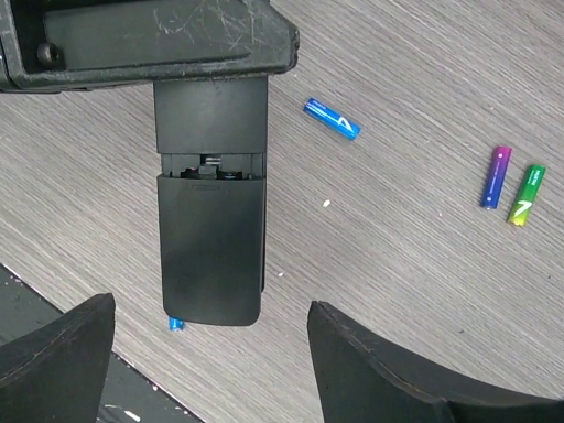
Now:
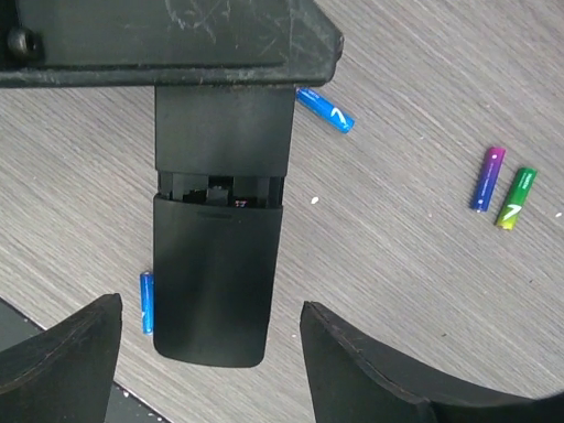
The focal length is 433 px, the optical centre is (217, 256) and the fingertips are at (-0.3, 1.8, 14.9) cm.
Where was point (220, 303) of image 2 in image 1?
[215, 268]
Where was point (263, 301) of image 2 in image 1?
[251, 266]
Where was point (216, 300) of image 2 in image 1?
[211, 265]
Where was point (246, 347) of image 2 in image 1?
[238, 308]
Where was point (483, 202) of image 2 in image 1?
[491, 199]
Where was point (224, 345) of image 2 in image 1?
[221, 306]
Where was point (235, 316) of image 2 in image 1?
[228, 279]
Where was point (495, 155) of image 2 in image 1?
[501, 154]
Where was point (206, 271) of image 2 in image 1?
[201, 240]
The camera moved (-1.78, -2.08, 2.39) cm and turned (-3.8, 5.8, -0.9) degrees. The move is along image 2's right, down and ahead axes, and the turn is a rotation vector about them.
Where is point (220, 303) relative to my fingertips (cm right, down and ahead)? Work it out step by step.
In image 1: (215, 268)
Lens distortion: small
Without the rotation = (215, 268) rotated by (3.8, -5.8, 0.9) degrees = (171, 239)
Parallax in y = 239 - 303 = -64 px
Pixels from centre = 239 - 256 = -17 px
Depth = (focal length * move down - pixels from centre * move ahead) / parallax = (433 * (-2.08) - (-17) * 2.39) / (-64) = (-900.64 - (-40.63)) / (-64) = -860.01 / (-64) = 13.4 cm
Right of the camera = (x - centre x) * depth / focal length = (220 - 217) * 13.4 / 433 = 0.1 cm
Down from the camera = (y - centre y) * depth / focal length = (303 - 256) * 13.4 / 433 = 1.5 cm
Offset = (right, down, depth) - fingertips = (0.1, 1.5, 13.4) - (-0.3, 1.8, 14.9) = (0.4, -0.3, -1.5) cm
Between the fingers? maybe
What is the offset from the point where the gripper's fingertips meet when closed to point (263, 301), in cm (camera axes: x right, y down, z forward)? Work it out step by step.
In image 1: (251, 266)
Lens distortion: small
Without the rotation = (251, 266) rotated by (3.8, -5.8, 0.9) degrees = (207, 237)
Parallax in y = 237 - 301 = -64 px
Pixels from centre = 237 - 256 = -19 px
Depth = (focal length * move down - pixels from centre * move ahead) / parallax = (433 * (-2.08) - (-19) * 2.39) / (-64) = (-900.64 - (-45.41)) / (-64) = -855.23 / (-64) = 13.4 cm
Right of the camera = (x - centre x) * depth / focal length = (263 - 217) * 13.4 / 433 = 1.4 cm
Down from the camera = (y - centre y) * depth / focal length = (301 - 256) * 13.4 / 433 = 1.4 cm
Offset = (right, down, depth) - fingertips = (1.4, 1.4, 13.4) - (-0.3, 1.8, 14.9) = (1.7, -0.4, -1.5) cm
Between the fingers? maybe
